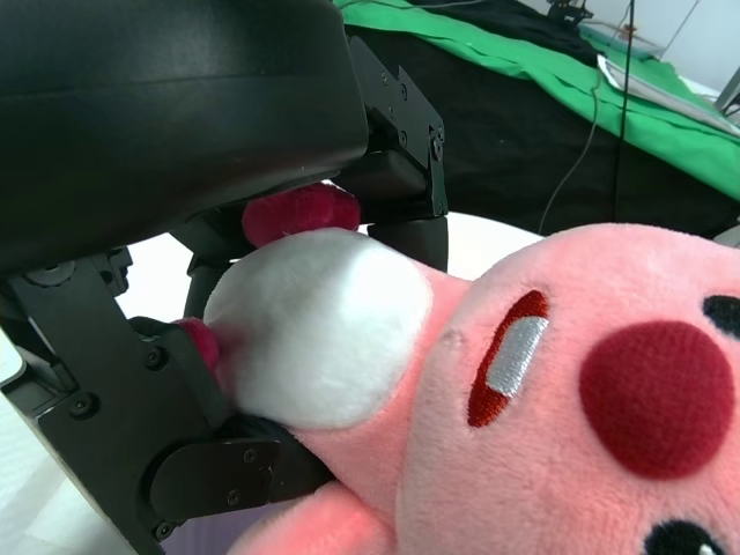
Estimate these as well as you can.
[INFO] range offset the point at (554, 44) behind the point at (84, 357): 818 mm.
[INFO] foreground pick, the point at (267, 413) vs the point at (657, 501): The point at (657, 501).
[INFO] the point at (532, 527) depth from viewpoint: 70 mm.
[INFO] the point at (220, 486) depth (from camera): 87 mm.
[INFO] distance from camera to the point at (526, 370): 78 mm.
